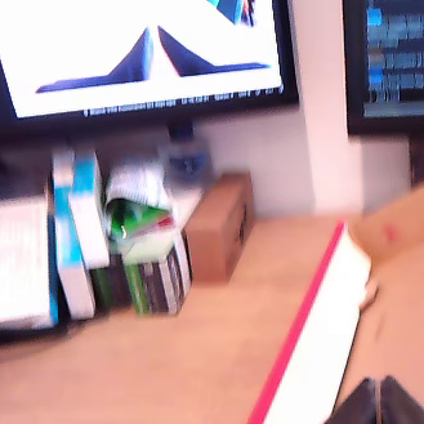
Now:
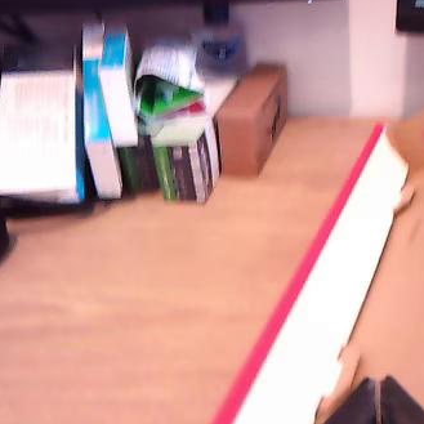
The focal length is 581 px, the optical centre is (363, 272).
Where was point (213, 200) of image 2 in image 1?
[185, 310]
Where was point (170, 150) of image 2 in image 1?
[141, 266]
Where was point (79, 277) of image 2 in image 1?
[54, 403]
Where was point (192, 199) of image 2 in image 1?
[164, 311]
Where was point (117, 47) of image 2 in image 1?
[87, 172]
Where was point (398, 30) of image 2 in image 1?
[351, 137]
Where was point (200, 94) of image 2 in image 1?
[168, 211]
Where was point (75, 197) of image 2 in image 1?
[48, 322]
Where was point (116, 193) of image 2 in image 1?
[89, 314]
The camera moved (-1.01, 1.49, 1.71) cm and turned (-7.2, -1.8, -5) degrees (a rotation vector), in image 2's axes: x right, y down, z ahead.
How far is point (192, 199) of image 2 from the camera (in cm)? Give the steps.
Match in image 1: (164, 311)
Lens distortion: small
Corrected for the turn = (164, 311) rotated by (7.2, 1.8, 5) degrees = (184, 221)
Disparity in y = 221 - 199 = 22 px
Pixels from centre = 221 - 272 = -51 px
Depth = (focal length · move down - pixels from centre · move ahead) / disparity = (581 · 1.49 - (-51) · 1.71) / 22 = (865.69 - (-87.21)) / 22 = 952.9 / 22 = 43.3 cm
